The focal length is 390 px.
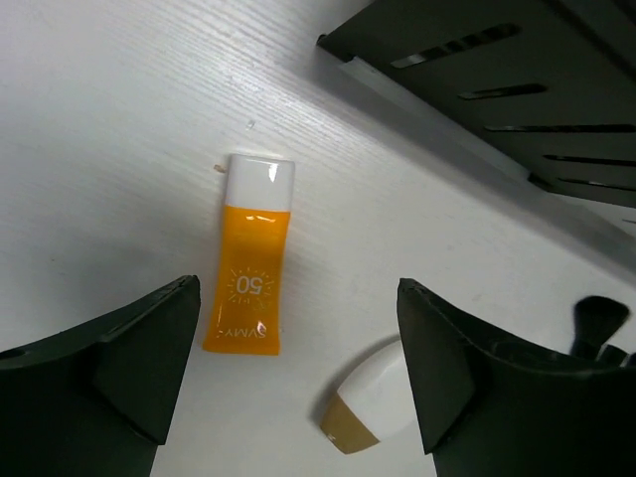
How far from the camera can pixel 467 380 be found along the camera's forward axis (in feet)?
0.266

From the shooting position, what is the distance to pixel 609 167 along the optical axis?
0.176 m

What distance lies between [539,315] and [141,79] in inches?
12.40

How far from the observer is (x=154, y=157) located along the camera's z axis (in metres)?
0.200

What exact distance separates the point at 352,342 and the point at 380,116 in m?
0.145

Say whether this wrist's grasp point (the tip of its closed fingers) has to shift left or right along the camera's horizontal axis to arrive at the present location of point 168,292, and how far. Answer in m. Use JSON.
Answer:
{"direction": "left", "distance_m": 0.040}

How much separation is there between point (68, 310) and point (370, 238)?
177 mm

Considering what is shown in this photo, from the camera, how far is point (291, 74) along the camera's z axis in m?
0.206

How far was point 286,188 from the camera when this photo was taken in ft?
0.679

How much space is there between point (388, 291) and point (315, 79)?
13.9cm

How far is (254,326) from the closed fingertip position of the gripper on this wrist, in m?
0.085

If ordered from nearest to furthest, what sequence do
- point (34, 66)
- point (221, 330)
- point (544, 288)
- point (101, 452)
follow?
point (101, 452) → point (34, 66) → point (221, 330) → point (544, 288)

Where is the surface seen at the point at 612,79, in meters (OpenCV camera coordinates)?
(0.089, -0.048, 0.114)

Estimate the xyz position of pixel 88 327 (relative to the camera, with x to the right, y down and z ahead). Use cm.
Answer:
(-5.4, 2.1, 9.4)

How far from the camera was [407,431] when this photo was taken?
29.9 cm

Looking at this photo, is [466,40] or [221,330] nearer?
[466,40]

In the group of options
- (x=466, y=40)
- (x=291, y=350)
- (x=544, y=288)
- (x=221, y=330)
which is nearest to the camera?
(x=466, y=40)

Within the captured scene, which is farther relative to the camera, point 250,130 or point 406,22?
point 250,130

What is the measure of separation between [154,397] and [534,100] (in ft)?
0.550

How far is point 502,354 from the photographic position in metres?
0.076

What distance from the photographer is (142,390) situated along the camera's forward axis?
0.102 metres

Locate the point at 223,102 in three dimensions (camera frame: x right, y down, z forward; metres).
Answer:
(-0.045, -0.072, 0.201)

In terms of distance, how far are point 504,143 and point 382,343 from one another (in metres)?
0.148

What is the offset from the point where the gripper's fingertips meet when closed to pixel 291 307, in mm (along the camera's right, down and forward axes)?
(-6, 24, 94)

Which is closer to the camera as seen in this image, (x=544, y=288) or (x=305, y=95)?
(x=305, y=95)

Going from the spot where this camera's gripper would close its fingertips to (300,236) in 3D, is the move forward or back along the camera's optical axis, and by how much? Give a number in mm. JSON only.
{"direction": "forward", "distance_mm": 83}

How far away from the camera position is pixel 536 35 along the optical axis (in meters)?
0.110
